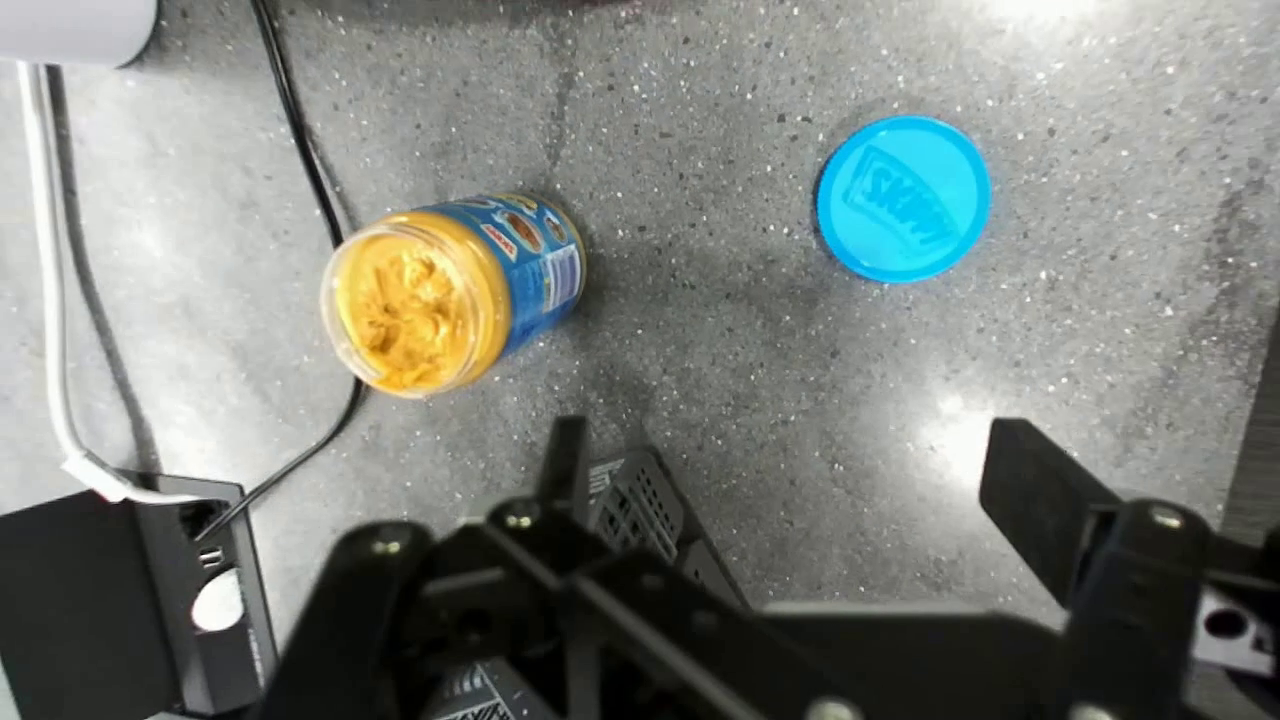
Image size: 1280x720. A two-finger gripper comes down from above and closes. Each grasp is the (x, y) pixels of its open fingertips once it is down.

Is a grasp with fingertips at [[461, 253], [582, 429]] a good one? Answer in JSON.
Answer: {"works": false, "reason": "finger_hits_object"}

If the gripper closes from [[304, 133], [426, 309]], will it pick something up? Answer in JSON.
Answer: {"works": false, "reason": "finger_hits_object"}

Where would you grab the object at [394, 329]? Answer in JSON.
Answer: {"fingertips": [[389, 192], [484, 394]]}

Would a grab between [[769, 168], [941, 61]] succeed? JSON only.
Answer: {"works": false, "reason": "slips"}

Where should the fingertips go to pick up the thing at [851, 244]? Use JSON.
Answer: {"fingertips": [[815, 257], [992, 134]]}

